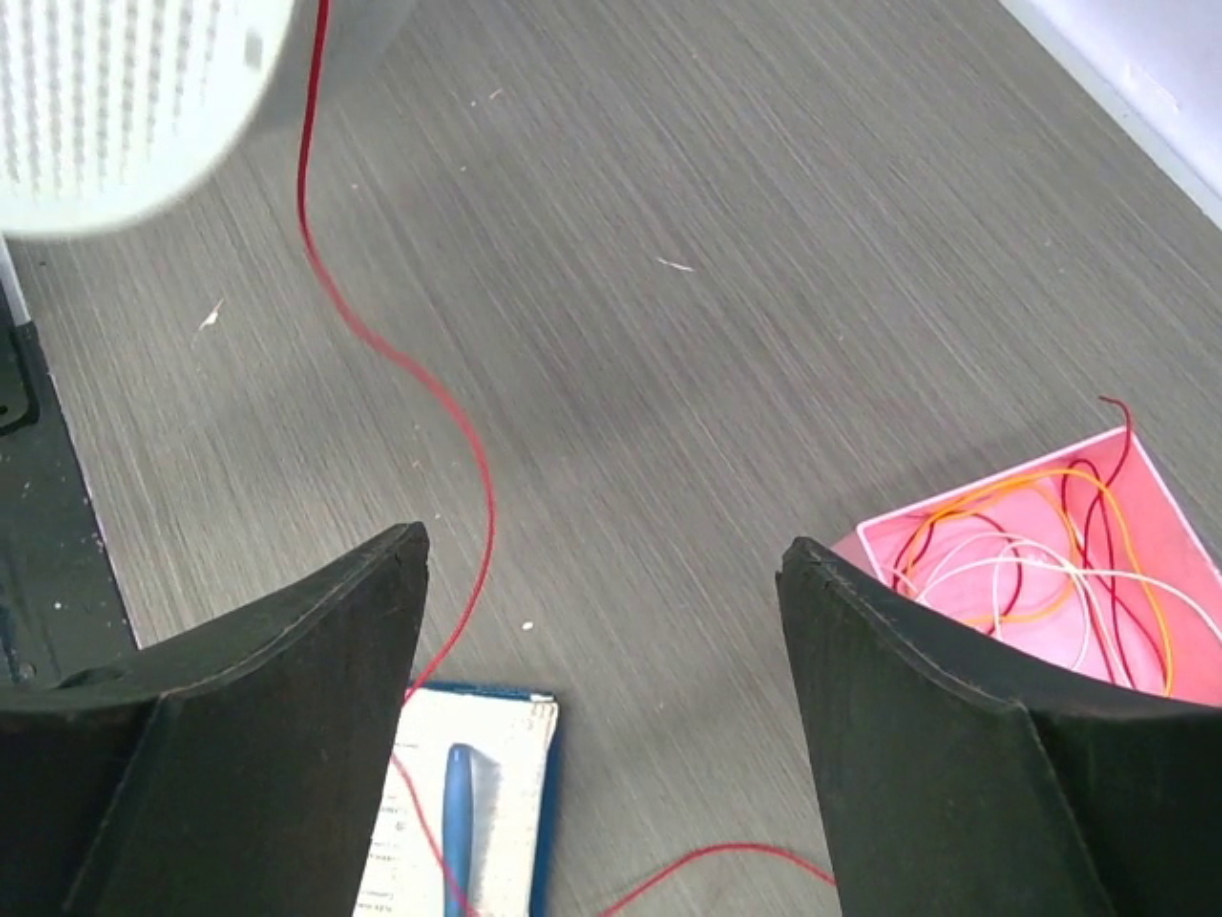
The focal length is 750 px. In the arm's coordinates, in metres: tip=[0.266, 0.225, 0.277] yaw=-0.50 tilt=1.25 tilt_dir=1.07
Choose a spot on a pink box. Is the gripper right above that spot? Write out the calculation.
Pink box: at (1169, 553)
Where the gripper would land: (604, 672)
Gap right in the picture ≈ 0.273 m
Gap up in the picture ≈ 0.051 m
Picture right, in the arm's axes = (cos(yaw), sin(yaw)) = (cos(-0.50), sin(-0.50)) = (0.878, -0.479)
Picture up, in the arm's axes = (-sin(yaw), cos(yaw)) = (0.479, 0.878)
Move = gap right × picture right + gap up × picture up = 0.273 × (0.878, -0.479) + 0.051 × (0.479, 0.878) = (0.264, -0.086) m
Target = tip + move = (0.266, 0.225) + (0.264, -0.086) = (0.530, 0.139) m
Length of the move = √(0.264² + (-0.086)²) = 0.278 m
Lined up (within 0.02 m)? 0.278 ≥ 0.02, so no
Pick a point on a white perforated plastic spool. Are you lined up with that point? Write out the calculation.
White perforated plastic spool: at (128, 96)
Where the gripper would land: (604, 672)
Gap right in the picture ≈ -0.088 m
Gap up in the picture ≈ 0.074 m
Picture right, in the arm's axes = (cos(yaw), sin(yaw)) = (cos(-0.50), sin(-0.50)) = (0.878, -0.479)
Picture up, in the arm's axes = (-sin(yaw), cos(yaw)) = (0.479, 0.878)
Move = gap right × picture right + gap up × picture up = -0.088 × (0.878, -0.479) + 0.074 × (0.479, 0.878) = (-0.042, 0.107) m
Target = tip + move = (0.266, 0.225) + (-0.042, 0.107) = (0.224, 0.332) m
Length of the move = √((-0.042)² + 0.107²) = 0.115 m
Lined up (within 0.02 m)? 0.115 ≥ 0.02, so no
